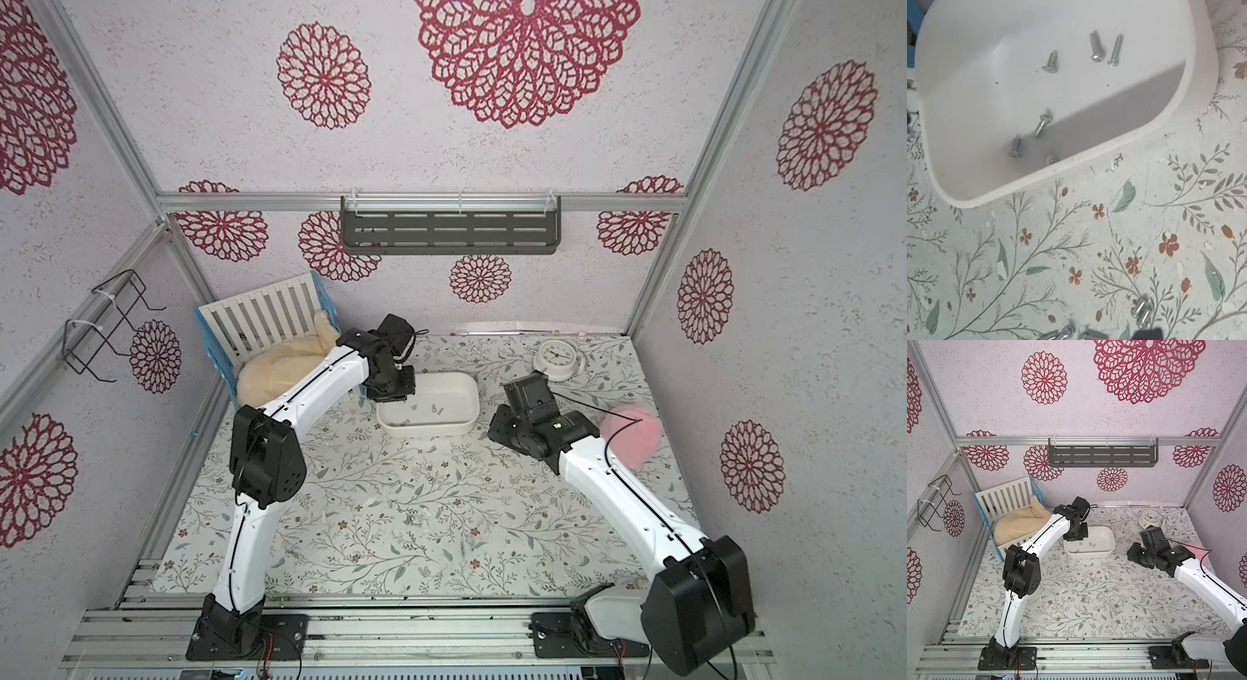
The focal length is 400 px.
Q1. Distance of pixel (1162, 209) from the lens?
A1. ~304 millimeters

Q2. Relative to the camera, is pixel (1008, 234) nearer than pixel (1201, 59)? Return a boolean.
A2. False

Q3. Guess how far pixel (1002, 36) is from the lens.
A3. ~410 millimeters

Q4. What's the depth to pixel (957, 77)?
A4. ~401 millimeters

